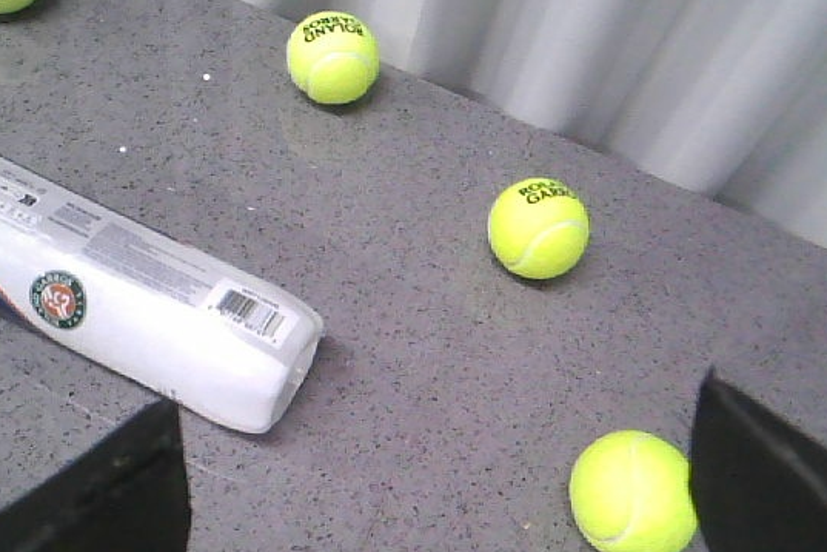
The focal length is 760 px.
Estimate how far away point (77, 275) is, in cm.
37.4
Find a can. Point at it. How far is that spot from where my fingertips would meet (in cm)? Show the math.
Where the fingertips would meet: pixel (444, 446), depth ~ 11.7 cm
Can: pixel (202, 332), depth ~ 37.0 cm
Forward = object depth - fingertip depth = 37.0 - 11.7 = 25.3 cm
Right of the fingertips ~ -11.1 cm
Down from the fingertips ~ 1.4 cm
Total distance = sqrt(forward**2 + right**2 + down**2) = sqrt(25.3**2 + (-11.1)**2 + 1.4**2) = 27.7 cm
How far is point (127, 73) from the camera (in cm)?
56.4
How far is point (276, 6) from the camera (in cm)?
65.4
